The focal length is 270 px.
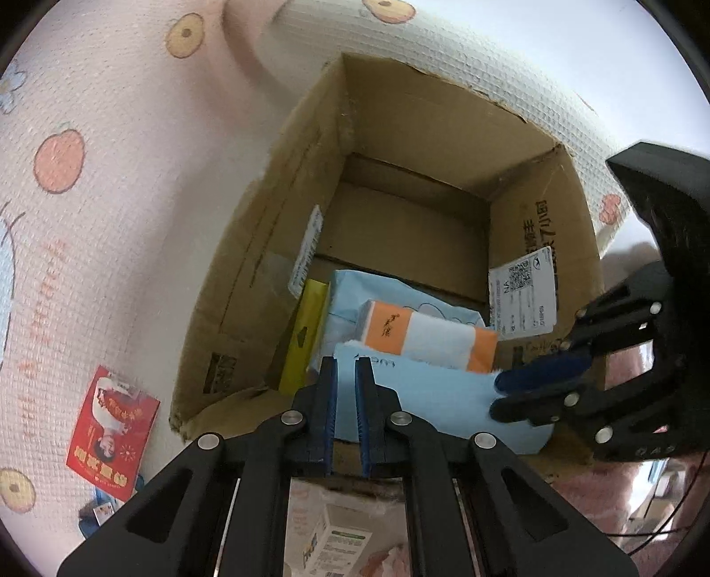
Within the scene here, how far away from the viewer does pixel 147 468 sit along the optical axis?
0.201 m

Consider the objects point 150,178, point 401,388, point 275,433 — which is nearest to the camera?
point 275,433

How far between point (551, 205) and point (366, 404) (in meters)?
0.241

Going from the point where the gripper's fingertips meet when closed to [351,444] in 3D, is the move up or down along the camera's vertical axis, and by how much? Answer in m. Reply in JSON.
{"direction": "down", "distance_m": 0.039}

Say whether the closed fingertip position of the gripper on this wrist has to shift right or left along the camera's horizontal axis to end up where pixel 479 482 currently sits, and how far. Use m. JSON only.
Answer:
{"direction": "right", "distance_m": 0.034}

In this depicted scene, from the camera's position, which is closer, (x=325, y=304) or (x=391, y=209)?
(x=325, y=304)

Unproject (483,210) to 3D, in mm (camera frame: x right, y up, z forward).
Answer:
(168, 105, 302)

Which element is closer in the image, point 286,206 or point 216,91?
point 286,206

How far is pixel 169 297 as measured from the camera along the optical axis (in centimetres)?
26.3

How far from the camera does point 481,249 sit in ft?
1.061

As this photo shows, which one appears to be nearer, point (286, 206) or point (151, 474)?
point (286, 206)

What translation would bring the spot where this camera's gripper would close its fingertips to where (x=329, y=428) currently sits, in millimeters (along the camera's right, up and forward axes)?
(-6, -8, -51)

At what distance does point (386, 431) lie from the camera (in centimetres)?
7.6

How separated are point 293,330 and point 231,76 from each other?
319 millimetres

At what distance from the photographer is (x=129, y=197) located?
8.25 inches

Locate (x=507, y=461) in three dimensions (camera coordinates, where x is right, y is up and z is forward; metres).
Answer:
(0.043, -0.046, 0.055)

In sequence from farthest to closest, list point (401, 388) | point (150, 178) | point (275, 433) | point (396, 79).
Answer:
point (150, 178), point (396, 79), point (401, 388), point (275, 433)

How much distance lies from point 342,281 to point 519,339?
163mm

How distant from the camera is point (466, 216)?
1.056 feet

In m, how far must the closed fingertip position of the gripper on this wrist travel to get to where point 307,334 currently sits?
0.143

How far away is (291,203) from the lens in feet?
0.524

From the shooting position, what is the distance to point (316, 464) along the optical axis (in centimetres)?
6.6

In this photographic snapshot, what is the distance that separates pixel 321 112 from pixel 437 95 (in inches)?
4.43

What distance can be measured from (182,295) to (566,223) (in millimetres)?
392

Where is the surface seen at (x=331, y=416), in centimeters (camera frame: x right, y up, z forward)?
(-0.6, -4.1, 8.6)

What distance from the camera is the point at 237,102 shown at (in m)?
0.269

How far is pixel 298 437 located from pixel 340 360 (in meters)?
0.078
